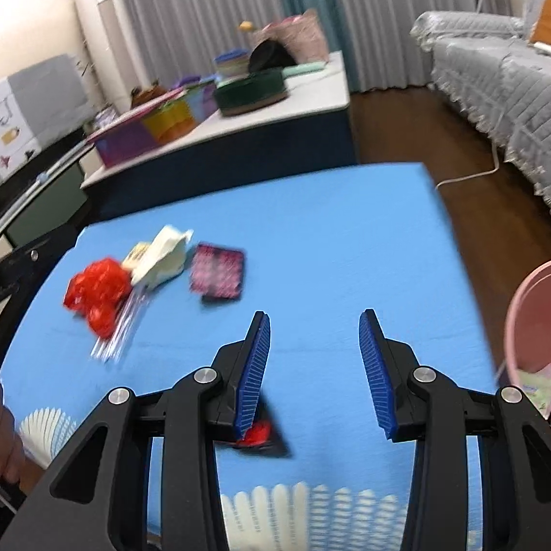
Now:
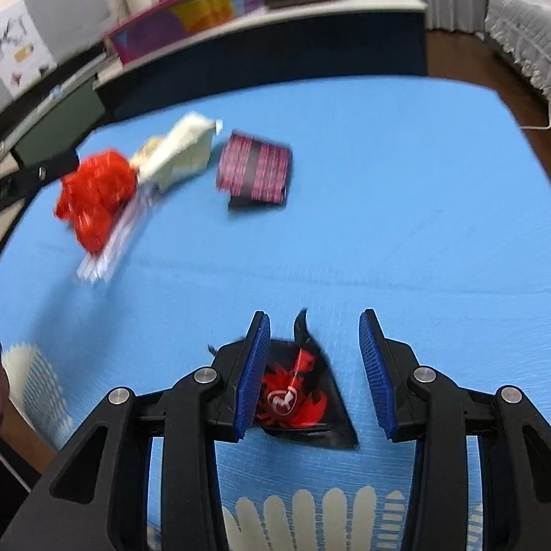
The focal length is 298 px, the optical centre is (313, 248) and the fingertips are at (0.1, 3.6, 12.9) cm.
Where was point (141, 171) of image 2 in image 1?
[133, 274]
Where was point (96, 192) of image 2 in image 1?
[102, 292]
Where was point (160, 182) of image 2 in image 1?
[149, 283]
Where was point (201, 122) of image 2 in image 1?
[176, 235]
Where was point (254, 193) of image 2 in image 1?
[217, 291]
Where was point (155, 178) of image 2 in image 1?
[145, 280]
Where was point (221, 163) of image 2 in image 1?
[192, 269]
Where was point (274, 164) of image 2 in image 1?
[230, 268]
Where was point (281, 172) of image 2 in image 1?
[236, 274]
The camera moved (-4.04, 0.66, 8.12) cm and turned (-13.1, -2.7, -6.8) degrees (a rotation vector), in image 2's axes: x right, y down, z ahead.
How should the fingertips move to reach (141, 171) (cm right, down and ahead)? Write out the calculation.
Same point in image 1: (133, 274)
Lens distortion: too large to triangulate
Depth by eye ≈ 23.9 cm
Right of the camera ≈ -16.1 cm
Down from the camera ≈ -7.2 cm
From the fingertips = (right, down, depth) − fingertips = (-16.1, -7.2, 23.9) − (0.1, 3.6, 12.9) = (-16.2, -10.8, 11.0) cm
Between the fingers? no
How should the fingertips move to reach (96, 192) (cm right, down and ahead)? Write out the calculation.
Same point in image 1: (102, 292)
Lens distortion: too large to triangulate
Depth by eye ≈ 20.8 cm
Right of the camera ≈ -19.1 cm
Down from the camera ≈ -4.9 cm
From the fingertips = (right, down, depth) − fingertips = (-19.1, -4.9, 20.8) − (0.1, 3.6, 12.9) = (-19.2, -8.5, 7.9) cm
Between the fingers? no
